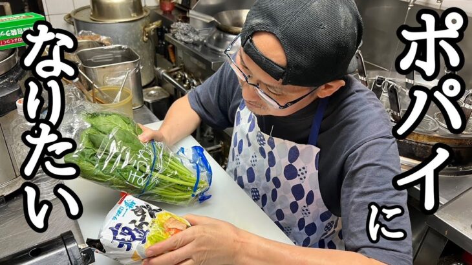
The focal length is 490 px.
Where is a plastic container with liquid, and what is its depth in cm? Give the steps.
Pixel: (119, 105)
Opposite edges: (90, 90), (132, 108)
Span in pixels = sqrt((132 - 90)**2 + (108 - 90)**2) = 46 px
Actual span ~ 11.7 cm
Distance from the camera = focal length * actual span / span in pixels = 490 * 11.7 / 46 = 124.6 cm
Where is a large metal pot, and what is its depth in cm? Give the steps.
Pixel: (122, 35)
Opposite edges: (73, 11), (153, 52)
Span in pixels = sqrt((153 - 73)**2 + (52 - 11)**2) = 90 px
Actual span ~ 33.3 cm
Distance from the camera = focal length * actual span / span in pixels = 490 * 33.3 / 90 = 181.3 cm
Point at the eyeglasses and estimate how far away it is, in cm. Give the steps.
Pixel: (245, 77)
Opposite edges: (225, 49), (287, 107)
Span in pixels = sqrt((287 - 225)**2 + (107 - 49)**2) = 85 px
Actual span ~ 16.6 cm
Distance from the camera = focal length * actual span / span in pixels = 490 * 16.6 / 85 = 95.7 cm
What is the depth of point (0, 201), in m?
1.043
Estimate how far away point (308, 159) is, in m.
1.065
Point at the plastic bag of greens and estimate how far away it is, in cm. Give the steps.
Pixel: (138, 160)
Opposite edges: (65, 125), (207, 189)
Span in pixels = sqrt((207 - 65)**2 + (189 - 125)**2) = 156 px
Actual span ~ 31.2 cm
Distance from the camera = focal length * actual span / span in pixels = 490 * 31.2 / 156 = 98.0 cm
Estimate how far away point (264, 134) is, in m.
1.140
